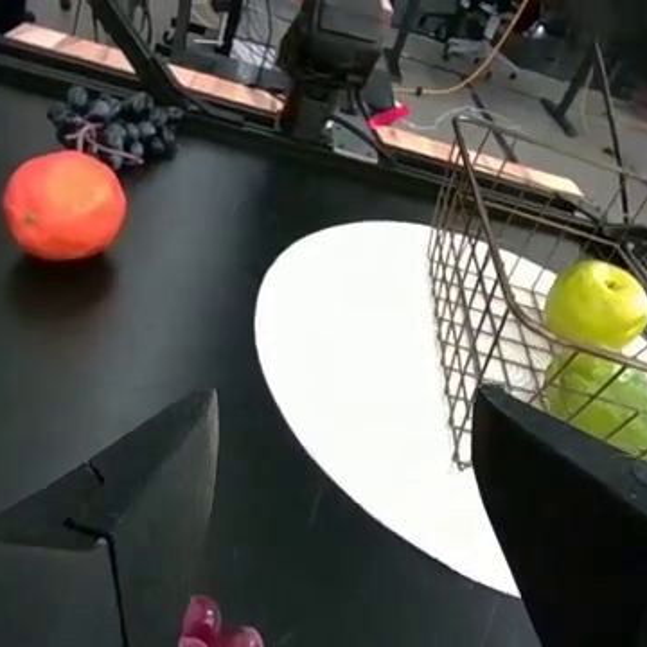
The TCP must translate sideways to align with the red fruit @ (63,198), by 15.6cm left.
Along the tool axis, the red fruit @ (63,198) sits beyond the tool tip by 26.3cm.
The green apple @ (599,299) lies roughly 39.2cm from the fingertips.
